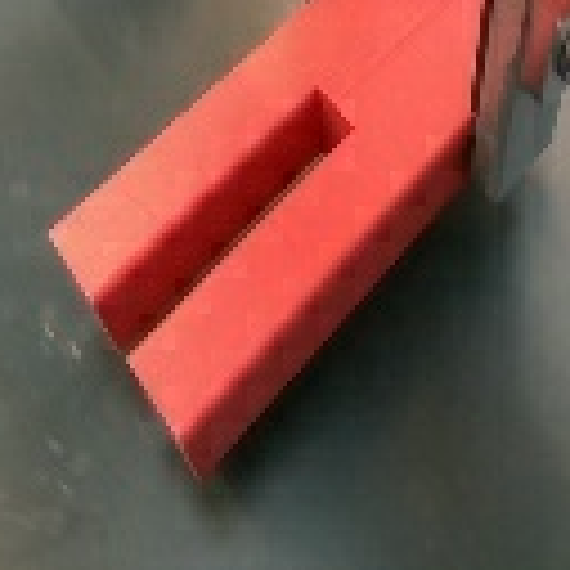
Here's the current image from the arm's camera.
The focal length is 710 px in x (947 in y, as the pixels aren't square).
The spot at pixel <486, 486> appears at a camera distance of 124 mm.
In this image, the depth of the spot at pixel <428, 244> is roughly 148 mm.
Relative to the camera, the spot at pixel <504, 276> sits at a depth of 142 mm.
The spot at pixel <410, 51> has a depth from the camera of 133 mm.
Measured from the camera, the spot at pixel <118, 540> is 129 mm away.
The camera's distance to the spot at pixel <424, 320> comes out to 140 mm.
